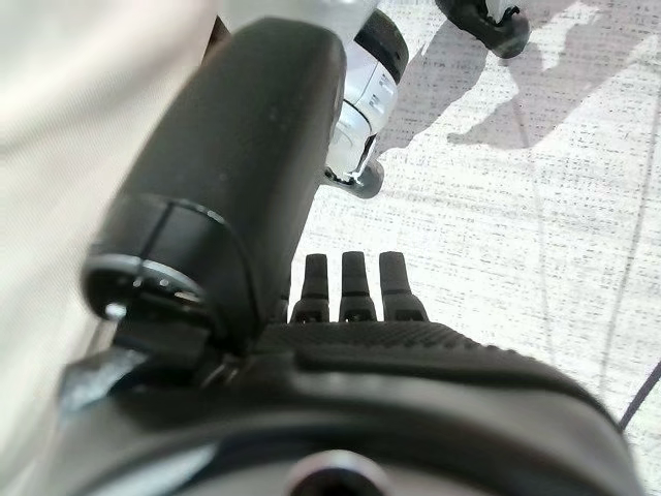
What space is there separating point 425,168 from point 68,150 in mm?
539

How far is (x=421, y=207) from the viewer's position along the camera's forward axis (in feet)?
1.873

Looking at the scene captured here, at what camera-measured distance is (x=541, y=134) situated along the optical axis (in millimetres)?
524

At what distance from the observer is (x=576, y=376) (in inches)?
19.63

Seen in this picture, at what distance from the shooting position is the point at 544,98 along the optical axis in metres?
0.525

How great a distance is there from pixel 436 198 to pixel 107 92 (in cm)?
52.2

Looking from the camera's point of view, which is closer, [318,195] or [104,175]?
[104,175]

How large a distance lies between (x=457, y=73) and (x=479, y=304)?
0.414 meters

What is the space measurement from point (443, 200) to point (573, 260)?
0.728 ft

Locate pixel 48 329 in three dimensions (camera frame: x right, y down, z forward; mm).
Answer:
(-329, 106, 398)

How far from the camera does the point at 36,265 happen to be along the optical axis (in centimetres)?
37.3

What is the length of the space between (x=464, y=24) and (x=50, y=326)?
2.566ft

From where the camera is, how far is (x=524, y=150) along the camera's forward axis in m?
0.530

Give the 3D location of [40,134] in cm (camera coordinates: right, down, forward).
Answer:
(-29.9, -12.6, 35.1)

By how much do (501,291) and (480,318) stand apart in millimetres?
57

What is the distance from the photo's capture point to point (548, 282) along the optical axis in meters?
0.514

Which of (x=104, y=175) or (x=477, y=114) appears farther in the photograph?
(x=477, y=114)

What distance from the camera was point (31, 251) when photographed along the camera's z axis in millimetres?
366

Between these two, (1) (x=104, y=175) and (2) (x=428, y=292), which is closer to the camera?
(1) (x=104, y=175)

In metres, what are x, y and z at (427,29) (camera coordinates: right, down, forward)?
(0.228, -0.406, 0.584)

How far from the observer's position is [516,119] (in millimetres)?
536
